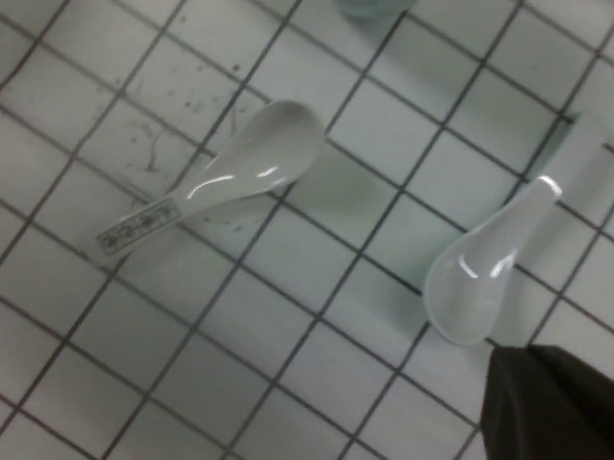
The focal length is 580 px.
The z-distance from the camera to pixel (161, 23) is 12 inches.
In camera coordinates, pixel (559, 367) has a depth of 4 inches.
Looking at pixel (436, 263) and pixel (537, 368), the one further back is pixel (436, 263).
